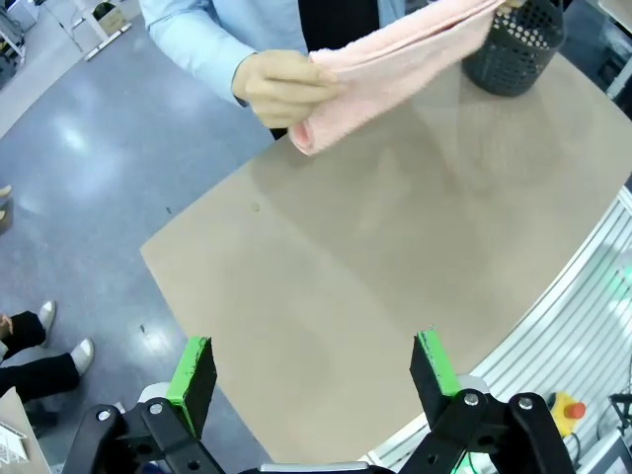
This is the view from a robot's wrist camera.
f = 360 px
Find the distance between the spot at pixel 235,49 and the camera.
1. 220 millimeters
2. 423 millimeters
2
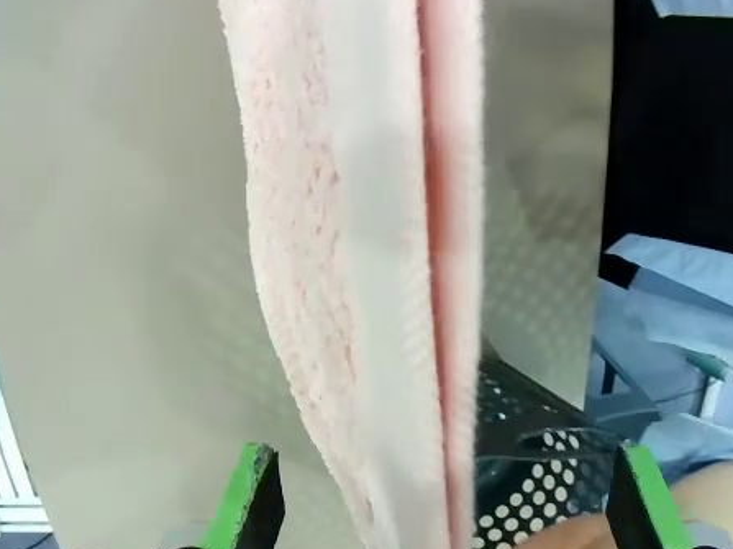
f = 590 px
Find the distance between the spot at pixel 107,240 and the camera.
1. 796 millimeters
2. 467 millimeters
2
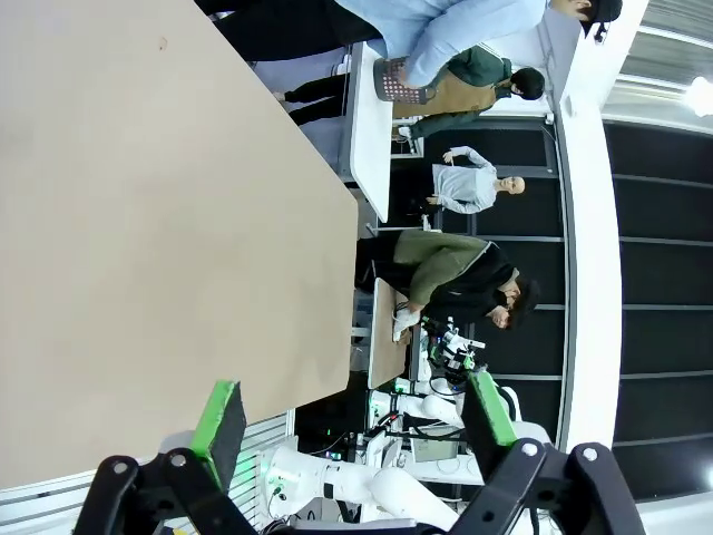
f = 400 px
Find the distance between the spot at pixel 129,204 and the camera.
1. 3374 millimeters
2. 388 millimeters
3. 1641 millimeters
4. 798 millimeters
2
